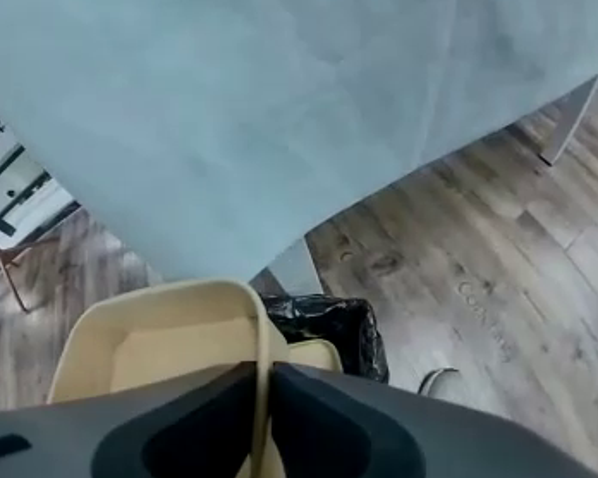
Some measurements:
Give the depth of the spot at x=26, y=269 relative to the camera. ~921 millimetres.
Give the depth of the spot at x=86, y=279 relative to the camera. ~803 millimetres.
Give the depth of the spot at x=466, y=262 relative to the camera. ~596 millimetres.
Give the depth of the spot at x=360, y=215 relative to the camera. ~719 millimetres.
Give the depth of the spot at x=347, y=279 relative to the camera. ~635 millimetres.
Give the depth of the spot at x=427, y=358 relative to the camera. ~516 millimetres.
